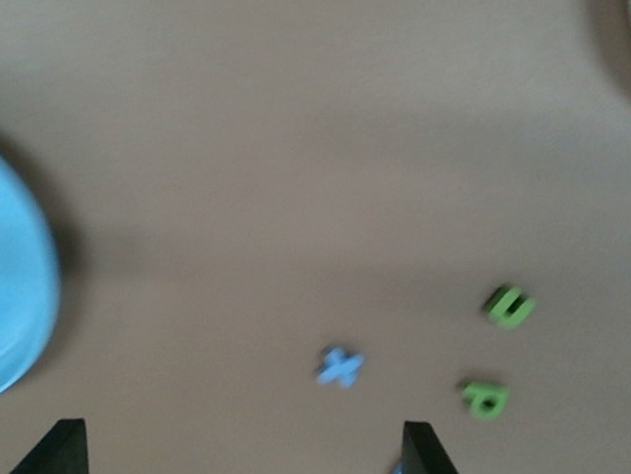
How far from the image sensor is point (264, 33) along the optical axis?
31.0 centimetres

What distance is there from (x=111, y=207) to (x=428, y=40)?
217 mm

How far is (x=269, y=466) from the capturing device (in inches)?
15.36

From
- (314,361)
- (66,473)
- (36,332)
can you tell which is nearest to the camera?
(66,473)

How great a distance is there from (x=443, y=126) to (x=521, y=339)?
0.528 ft

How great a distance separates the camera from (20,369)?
1.048 feet

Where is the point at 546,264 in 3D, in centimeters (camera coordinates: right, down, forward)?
(15.4, 1.9, 36.8)

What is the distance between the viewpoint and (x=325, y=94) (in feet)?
1.058

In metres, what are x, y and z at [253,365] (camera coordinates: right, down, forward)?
(-0.043, 0.089, 0.366)

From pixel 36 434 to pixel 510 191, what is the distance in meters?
0.365

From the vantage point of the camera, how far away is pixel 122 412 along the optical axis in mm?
365

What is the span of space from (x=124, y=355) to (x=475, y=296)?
0.242 m

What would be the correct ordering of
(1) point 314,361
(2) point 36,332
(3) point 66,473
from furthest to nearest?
(1) point 314,361
(2) point 36,332
(3) point 66,473

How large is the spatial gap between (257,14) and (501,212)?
195mm

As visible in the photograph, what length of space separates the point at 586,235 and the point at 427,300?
11.2cm

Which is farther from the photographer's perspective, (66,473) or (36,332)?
(36,332)

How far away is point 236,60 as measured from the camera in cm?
31.2

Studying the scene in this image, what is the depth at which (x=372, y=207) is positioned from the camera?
345mm

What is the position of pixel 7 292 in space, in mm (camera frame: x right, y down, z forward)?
(-197, 35, 326)

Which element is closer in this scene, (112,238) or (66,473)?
(66,473)

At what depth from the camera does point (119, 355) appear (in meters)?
0.354

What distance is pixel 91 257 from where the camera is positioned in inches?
13.12
